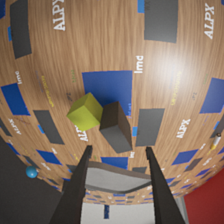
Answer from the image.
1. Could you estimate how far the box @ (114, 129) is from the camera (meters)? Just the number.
0.146
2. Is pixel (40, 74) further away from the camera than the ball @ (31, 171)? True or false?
False.
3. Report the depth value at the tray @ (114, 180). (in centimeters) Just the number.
40.1
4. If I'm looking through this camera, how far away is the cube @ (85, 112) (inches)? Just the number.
6.3
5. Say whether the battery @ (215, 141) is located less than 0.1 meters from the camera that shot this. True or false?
False.
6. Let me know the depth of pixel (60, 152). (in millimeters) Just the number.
303
